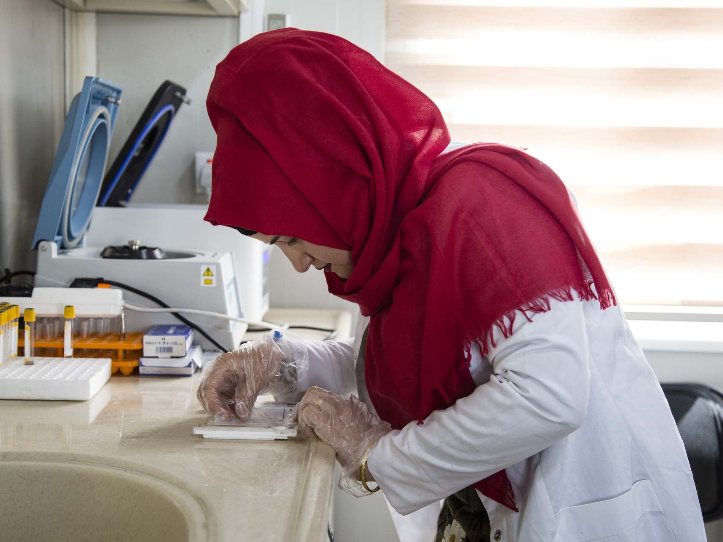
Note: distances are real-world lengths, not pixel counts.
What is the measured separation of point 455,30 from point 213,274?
3.70 feet

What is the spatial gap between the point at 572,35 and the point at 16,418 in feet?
5.73

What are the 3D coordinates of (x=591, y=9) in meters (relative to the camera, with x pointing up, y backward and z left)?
(0.79, -1.77, -0.69)

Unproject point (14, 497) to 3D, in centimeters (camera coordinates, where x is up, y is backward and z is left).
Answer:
(-27, -69, 42)

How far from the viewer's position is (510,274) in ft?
2.08

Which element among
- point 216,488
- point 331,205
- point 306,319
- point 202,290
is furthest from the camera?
point 306,319

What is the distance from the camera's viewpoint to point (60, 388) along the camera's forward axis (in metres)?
0.88

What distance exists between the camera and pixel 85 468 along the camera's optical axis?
27.0 inches

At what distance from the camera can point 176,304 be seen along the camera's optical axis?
1148mm

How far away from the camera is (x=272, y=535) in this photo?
1.75 feet

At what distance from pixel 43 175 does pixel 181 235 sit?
1.37 ft

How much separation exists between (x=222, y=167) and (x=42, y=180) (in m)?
0.92

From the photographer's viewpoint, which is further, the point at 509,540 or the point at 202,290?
the point at 202,290

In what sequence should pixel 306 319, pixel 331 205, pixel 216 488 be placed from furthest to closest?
pixel 306 319 → pixel 331 205 → pixel 216 488

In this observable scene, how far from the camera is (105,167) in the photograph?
57.4 inches

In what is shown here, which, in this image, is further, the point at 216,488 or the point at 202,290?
the point at 202,290

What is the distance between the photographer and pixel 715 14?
1.78 metres

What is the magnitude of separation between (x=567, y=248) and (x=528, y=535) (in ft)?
1.18

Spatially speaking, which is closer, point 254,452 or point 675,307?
point 254,452

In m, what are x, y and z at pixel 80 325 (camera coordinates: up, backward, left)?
(-0.10, -1.10, 0.54)

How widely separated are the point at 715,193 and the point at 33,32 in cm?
197

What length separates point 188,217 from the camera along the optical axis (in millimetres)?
1366

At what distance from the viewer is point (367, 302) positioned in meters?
0.81
